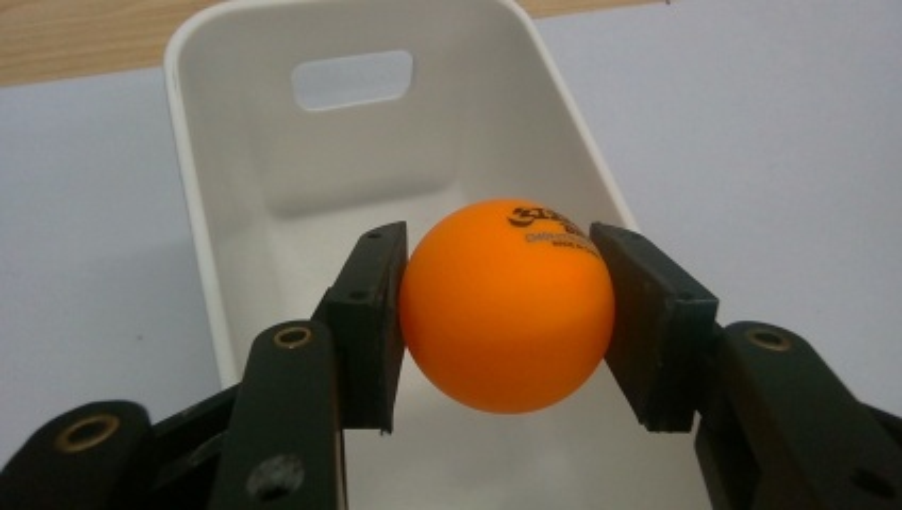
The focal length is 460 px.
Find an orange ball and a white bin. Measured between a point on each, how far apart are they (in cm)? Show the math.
Orange ball: at (505, 307), depth ≈ 8.0 cm
White bin: at (373, 111), depth ≈ 17.4 cm
Difference across the image ≈ 7.4 cm
Depth difference = 17.4 − 8.0 = 9.4 cm
Straight-line distance = √(difference across the image² + depth difference²) = √(7.4² + 9.4²) = 12.0 cm
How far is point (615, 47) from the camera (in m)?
0.286
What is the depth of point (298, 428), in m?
0.055
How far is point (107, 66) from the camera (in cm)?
24.9
